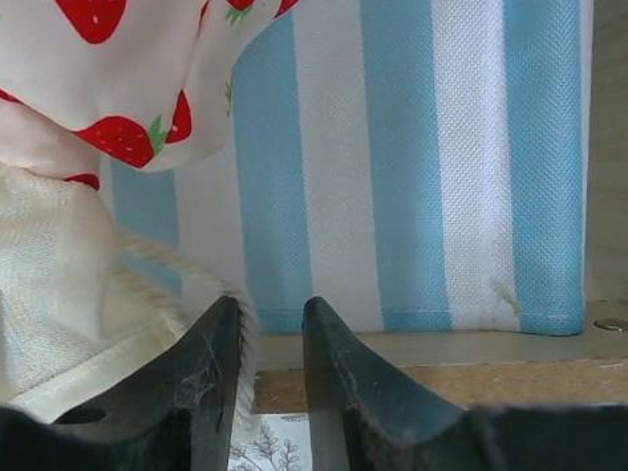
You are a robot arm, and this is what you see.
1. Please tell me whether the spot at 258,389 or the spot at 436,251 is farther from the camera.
spot at 436,251
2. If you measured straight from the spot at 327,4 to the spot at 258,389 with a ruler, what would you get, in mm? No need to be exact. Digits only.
110
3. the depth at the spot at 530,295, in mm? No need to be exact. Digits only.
169
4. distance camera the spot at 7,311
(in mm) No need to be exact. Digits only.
122
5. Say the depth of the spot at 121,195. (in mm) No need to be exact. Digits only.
172
